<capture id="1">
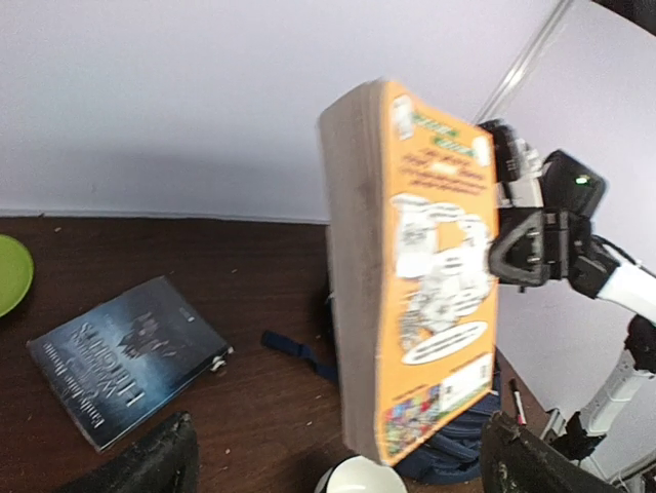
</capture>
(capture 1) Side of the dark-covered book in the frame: left.
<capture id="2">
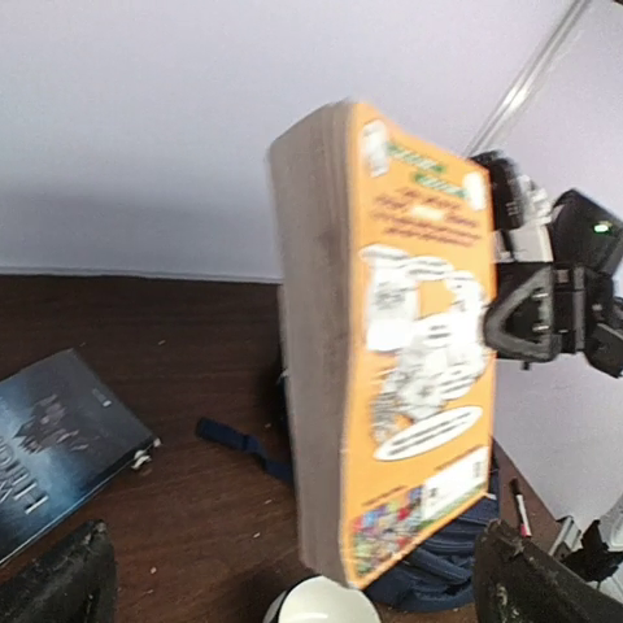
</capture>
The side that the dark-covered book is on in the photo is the left.
